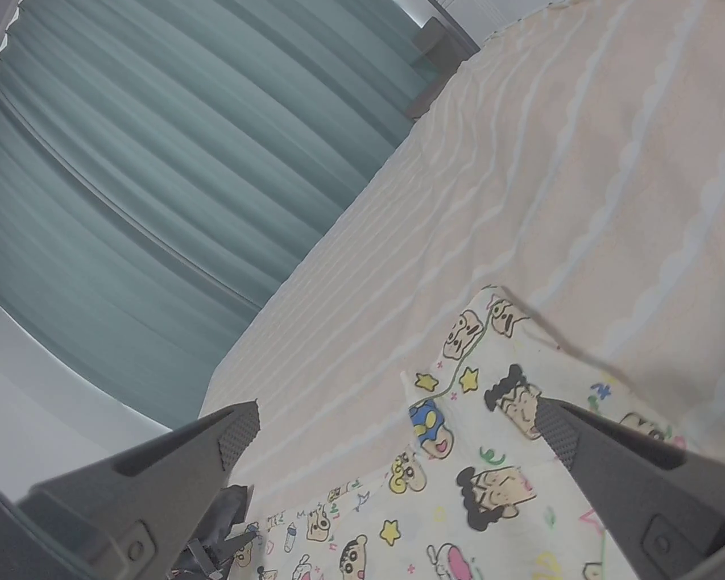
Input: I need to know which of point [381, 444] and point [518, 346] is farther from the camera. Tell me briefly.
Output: point [381, 444]
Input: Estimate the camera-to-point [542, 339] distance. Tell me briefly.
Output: About 18.3 cm.
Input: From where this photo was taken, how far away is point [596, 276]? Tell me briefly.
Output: Point [596, 276] sits about 18.7 cm away.
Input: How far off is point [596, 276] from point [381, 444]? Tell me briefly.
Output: Just about 25.5 cm.
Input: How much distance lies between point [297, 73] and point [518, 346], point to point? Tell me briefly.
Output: They're about 144.3 cm apart.
